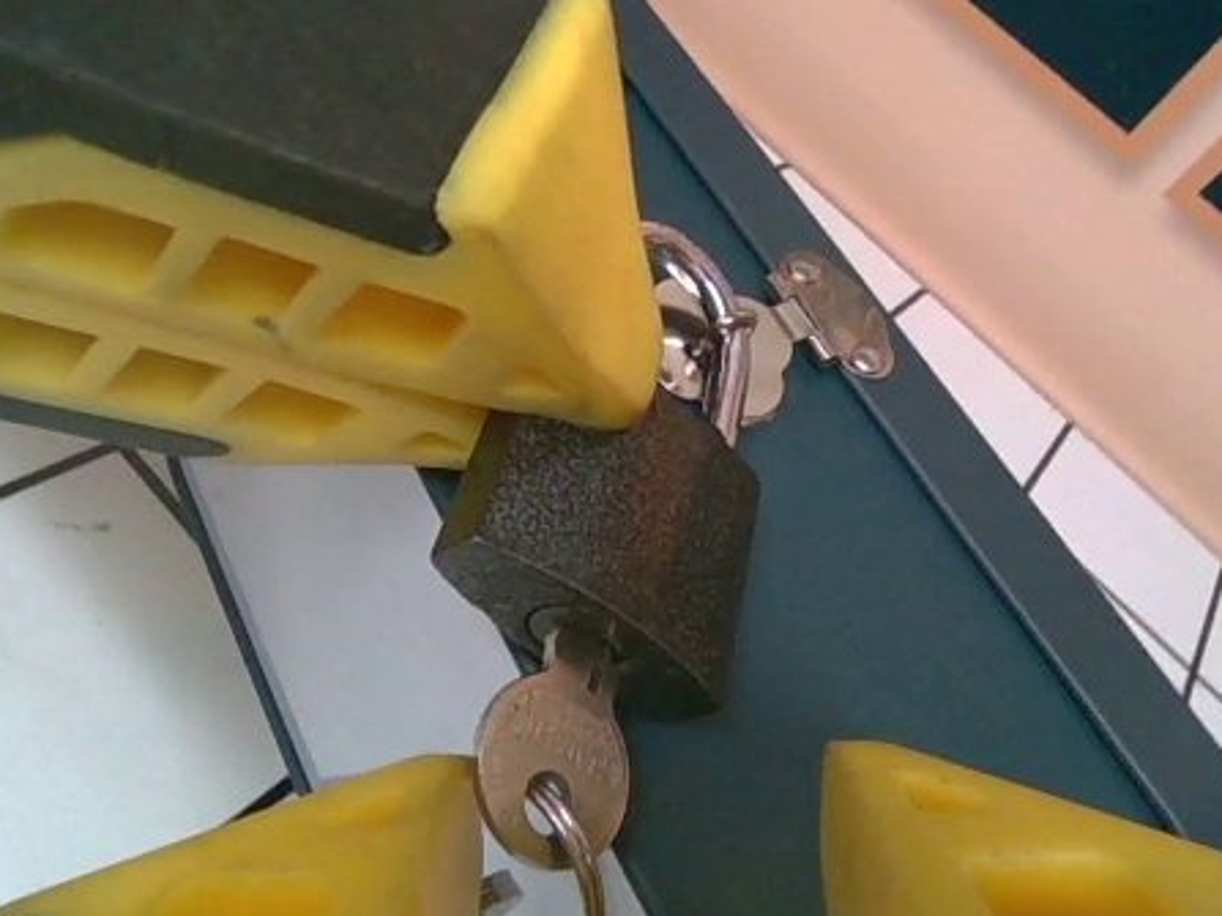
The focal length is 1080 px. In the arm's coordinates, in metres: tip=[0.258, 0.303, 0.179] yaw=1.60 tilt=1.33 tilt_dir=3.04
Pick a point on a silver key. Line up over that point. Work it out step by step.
Silver key: pixel (550, 756)
Spot straight below the gripper: (604, 843)
Gap right in the picture ≈ -0.007 m
Gap up in the picture ≈ 0.005 m
Picture right, in the arm's axes = (cos(yaw), sin(yaw)) = (cos(1.60), sin(1.60)) = (-0.029, 1.000)
Picture up, in the arm's axes = (-sin(yaw), cos(yaw)) = (-1.000, -0.029)
Move = gap right × picture right + gap up × picture up = -0.007 × (-0.029, 1.000) + 0.005 × (-1.000, -0.029) = (-0.005, -0.007) m
Goal = tip + move = (0.258, 0.303) + (-0.005, -0.007) = (0.253, 0.296) m
Distance to move = √((-0.005)² + (-0.007)²) = 0.009 m
Lined up to begin with (within 0.02 m)? 0.009 < 0.02, so yes
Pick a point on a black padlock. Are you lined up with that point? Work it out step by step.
Black padlock: pixel (602, 537)
Spot straight below the gripper: (604, 843)
Gap right in the picture ≈ -0.008 m
Gap up in the picture ≈ 0.020 m
Picture right, in the arm's axes = (cos(yaw), sin(yaw)) = (cos(1.60), sin(1.60)) = (-0.029, 1.000)
Picture up, in the arm's axes = (-sin(yaw), cos(yaw)) = (-1.000, -0.029)
Move = gap right × picture right + gap up × picture up = -0.008 × (-0.029, 1.000) + 0.020 × (-1.000, -0.029) = (-0.020, -0.009) m
Goal = tip + move = (0.258, 0.303) + (-0.020, -0.009) = (0.238, 0.294) m
Distance to move = √((-0.020)² + (-0.009)²) = 0.022 m
Lined up (within 0.02 m)? 0.022 ≥ 0.02, so no
